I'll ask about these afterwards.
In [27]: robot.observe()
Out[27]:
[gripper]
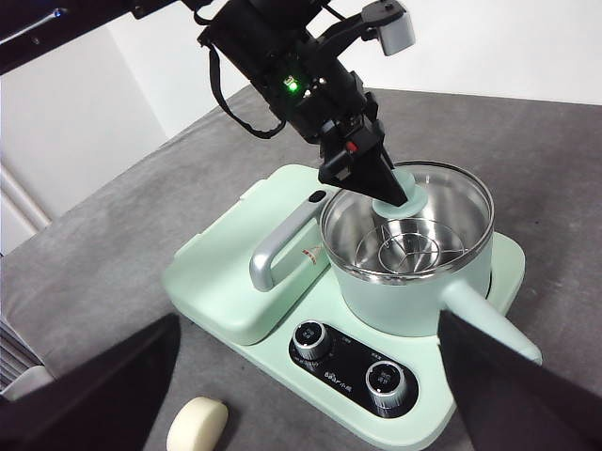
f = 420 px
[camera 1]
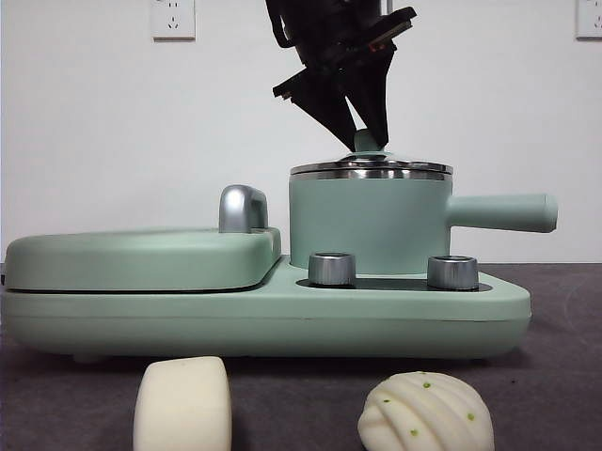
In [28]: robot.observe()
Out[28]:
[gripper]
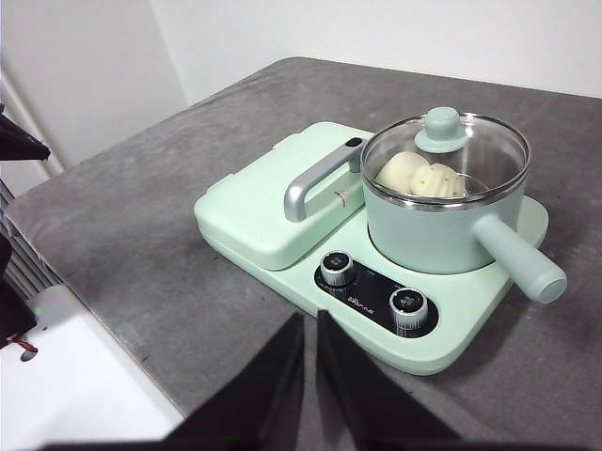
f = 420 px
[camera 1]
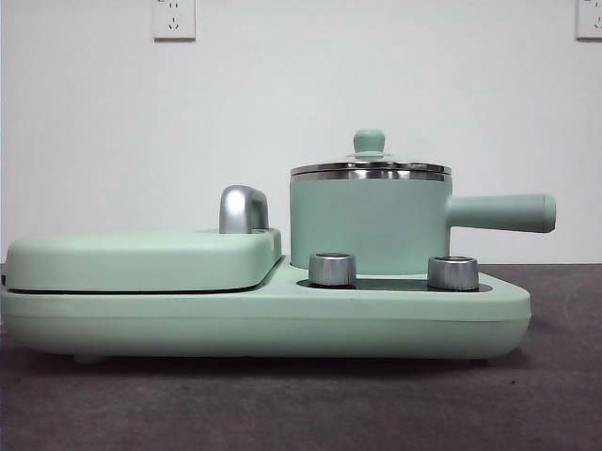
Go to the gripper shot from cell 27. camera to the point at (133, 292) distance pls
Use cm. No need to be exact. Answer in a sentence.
The camera sees the point at (133, 292) at a depth of 63 centimetres.
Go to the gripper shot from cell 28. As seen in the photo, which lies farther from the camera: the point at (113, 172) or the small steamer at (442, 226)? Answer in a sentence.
Ranking the point at (113, 172) and the small steamer at (442, 226) by depth, the farther comes out as the point at (113, 172).
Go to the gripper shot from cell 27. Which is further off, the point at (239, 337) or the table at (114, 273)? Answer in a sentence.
Of the point at (239, 337) and the table at (114, 273), the camera is farther from the table at (114, 273).
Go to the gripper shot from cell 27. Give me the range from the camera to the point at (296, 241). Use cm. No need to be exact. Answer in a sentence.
The distance from the camera to the point at (296, 241) comes out to 47 centimetres.
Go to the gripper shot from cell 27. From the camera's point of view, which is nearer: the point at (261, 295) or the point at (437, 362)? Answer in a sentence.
Of the point at (437, 362) and the point at (261, 295), the one nearer the lens is the point at (437, 362).
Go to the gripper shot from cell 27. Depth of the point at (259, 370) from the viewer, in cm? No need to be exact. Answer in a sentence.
The point at (259, 370) appears at a camera distance of 48 centimetres.
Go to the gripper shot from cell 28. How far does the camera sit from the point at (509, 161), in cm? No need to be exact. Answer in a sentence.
The point at (509, 161) sits 41 centimetres from the camera.
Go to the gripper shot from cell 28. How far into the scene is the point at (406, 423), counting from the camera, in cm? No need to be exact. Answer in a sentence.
The point at (406, 423) lies at roughly 7 centimetres from the camera.
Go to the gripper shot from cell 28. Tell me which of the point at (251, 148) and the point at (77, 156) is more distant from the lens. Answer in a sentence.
Of the pair the point at (251, 148) and the point at (77, 156), the one farther out is the point at (77, 156).
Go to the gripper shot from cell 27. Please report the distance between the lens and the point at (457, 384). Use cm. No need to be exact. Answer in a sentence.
From the lens, the point at (457, 384) is about 11 centimetres away.
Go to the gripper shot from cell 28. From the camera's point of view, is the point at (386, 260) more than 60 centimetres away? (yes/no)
no
